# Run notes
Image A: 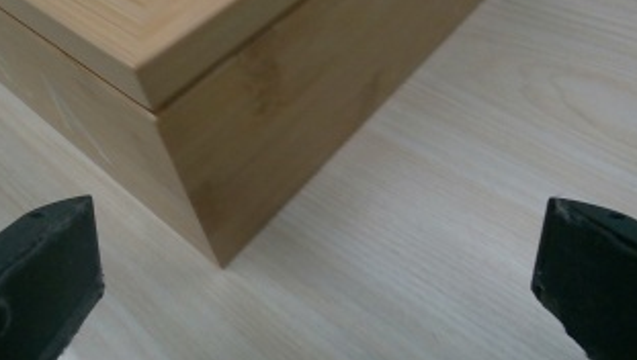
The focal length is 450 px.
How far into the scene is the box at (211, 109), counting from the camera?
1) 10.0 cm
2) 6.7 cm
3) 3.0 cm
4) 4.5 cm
1)
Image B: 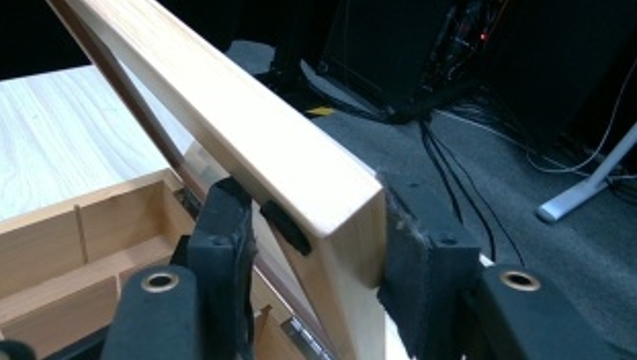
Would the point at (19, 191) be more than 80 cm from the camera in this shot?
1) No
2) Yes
1)
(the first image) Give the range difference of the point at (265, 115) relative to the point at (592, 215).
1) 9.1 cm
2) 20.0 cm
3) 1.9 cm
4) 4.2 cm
4)
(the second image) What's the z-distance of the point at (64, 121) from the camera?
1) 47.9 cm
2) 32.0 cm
1)
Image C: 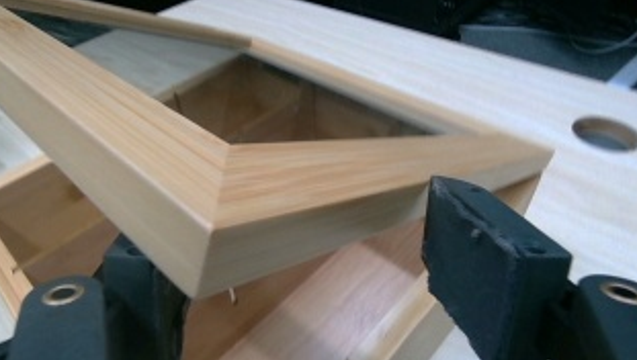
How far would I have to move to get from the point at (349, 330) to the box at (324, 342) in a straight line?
1.6 cm
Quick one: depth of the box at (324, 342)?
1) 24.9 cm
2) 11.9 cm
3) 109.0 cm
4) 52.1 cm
1)
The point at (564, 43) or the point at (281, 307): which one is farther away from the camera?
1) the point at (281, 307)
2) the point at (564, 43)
2)
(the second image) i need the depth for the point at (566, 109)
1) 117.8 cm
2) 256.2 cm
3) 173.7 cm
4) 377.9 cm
3)
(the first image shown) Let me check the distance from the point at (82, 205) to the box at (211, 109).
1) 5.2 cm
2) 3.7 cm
2)
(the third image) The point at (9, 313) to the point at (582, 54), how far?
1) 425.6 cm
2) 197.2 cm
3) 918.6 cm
2)
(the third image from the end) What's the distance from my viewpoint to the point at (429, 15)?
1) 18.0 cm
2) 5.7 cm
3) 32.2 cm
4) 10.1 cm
1)
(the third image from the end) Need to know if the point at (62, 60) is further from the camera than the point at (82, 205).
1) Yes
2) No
1)
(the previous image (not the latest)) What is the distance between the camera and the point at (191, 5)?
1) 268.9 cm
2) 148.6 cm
2)
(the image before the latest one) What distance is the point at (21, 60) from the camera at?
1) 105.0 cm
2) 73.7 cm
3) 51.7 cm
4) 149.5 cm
1)
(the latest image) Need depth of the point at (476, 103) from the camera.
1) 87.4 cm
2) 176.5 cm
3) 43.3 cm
3)
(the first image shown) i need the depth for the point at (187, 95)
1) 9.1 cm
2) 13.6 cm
1)
